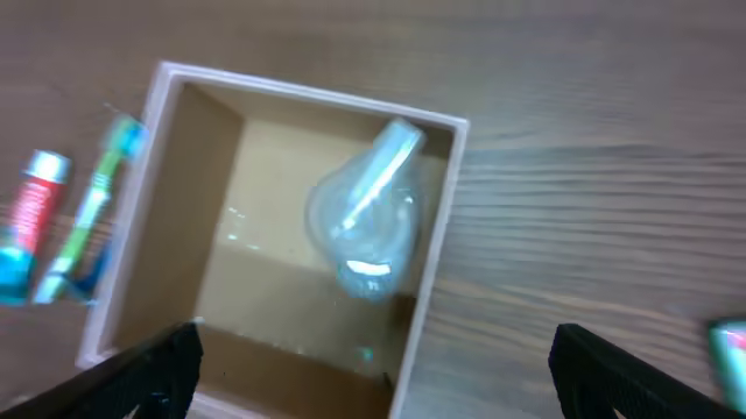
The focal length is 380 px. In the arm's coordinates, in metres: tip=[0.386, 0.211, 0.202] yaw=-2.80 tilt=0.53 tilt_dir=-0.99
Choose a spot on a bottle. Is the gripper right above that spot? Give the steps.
Bottle: pixel (364, 203)
Where the gripper would land: (399, 288)
Error right in the picture ≈ -0.008 m
Error up in the picture ≈ 0.040 m
Picture right, in the arm's axes = (cos(yaw), sin(yaw)) = (cos(-2.80), sin(-2.80)) = (-0.942, -0.335)
Picture up, in the arm's axes = (-sin(yaw), cos(yaw)) = (0.335, -0.942)
Move = error right × picture right + error up × picture up = -0.008 × (-0.942, -0.335) + 0.040 × (0.335, -0.942) = (0.021, -0.035) m
New position = tip + move = (0.386, 0.211) + (0.021, -0.035) = (0.407, 0.176) m
Distance to move = √(0.021² + (-0.035)²) = 0.041 m
Lined up (within 0.02 m)? 0.041 ≥ 0.02, so no
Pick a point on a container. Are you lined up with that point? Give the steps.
Container: pixel (218, 262)
Where the gripper would land: (399, 288)
Error right in the picture ≈ -0.162 m
Error up in the picture ≈ 0.007 m
Picture right, in the arm's axes = (cos(yaw), sin(yaw)) = (cos(-2.80), sin(-2.80)) = (-0.942, -0.335)
Picture up, in the arm's axes = (-sin(yaw), cos(yaw)) = (0.335, -0.942)
Move = error right × picture right + error up × picture up = -0.162 × (-0.942, -0.335) + 0.007 × (0.335, -0.942) = (0.155, 0.048) m
New position = tip + move = (0.386, 0.211) + (0.155, 0.048) = (0.541, 0.259) m
Distance to move = √(0.155² + 0.048²) = 0.162 m
Lined up (within 0.02 m)? 0.162 ≥ 0.02, so no
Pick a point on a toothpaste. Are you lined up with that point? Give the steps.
Toothpaste: pixel (35, 204)
Where the gripper would land: (399, 288)
Error right in the picture ≈ -0.338 m
Error up in the picture ≈ 0.058 m
Picture right, in the arm's axes = (cos(yaw), sin(yaw)) = (cos(-2.80), sin(-2.80)) = (-0.942, -0.335)
Picture up, in the arm's axes = (-sin(yaw), cos(yaw)) = (0.335, -0.942)
Move = error right × picture right + error up × picture up = -0.338 × (-0.942, -0.335) + 0.058 × (0.335, -0.942) = (0.338, 0.059) m
New position = tip + move = (0.386, 0.211) + (0.338, 0.059) = (0.724, 0.270) m
Distance to move = √(0.338² + 0.059²) = 0.343 m
Lined up (within 0.02 m)? 0.343 ≥ 0.02, so no
